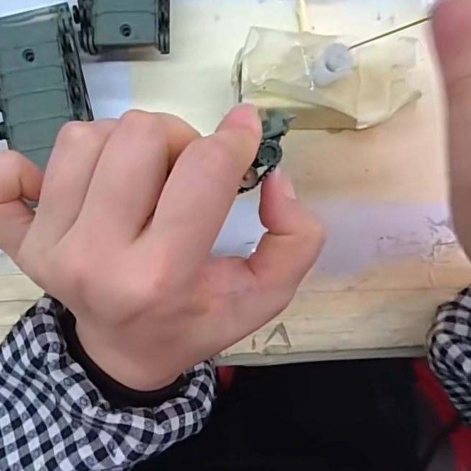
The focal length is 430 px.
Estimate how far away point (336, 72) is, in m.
0.184
